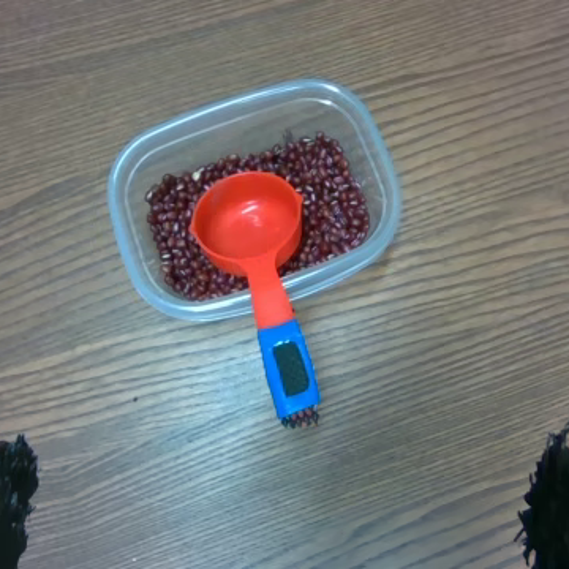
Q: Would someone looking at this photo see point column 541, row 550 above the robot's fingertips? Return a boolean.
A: false
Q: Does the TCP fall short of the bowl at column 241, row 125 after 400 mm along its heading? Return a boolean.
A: false
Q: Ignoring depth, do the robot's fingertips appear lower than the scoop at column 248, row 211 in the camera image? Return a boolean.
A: true
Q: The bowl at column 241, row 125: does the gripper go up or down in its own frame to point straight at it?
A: up
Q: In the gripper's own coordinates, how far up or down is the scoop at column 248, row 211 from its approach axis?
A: 2.3 cm down
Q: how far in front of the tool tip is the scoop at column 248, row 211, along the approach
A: ~24.1 cm
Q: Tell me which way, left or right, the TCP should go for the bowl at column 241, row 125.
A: left
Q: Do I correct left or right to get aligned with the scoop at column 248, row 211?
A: left
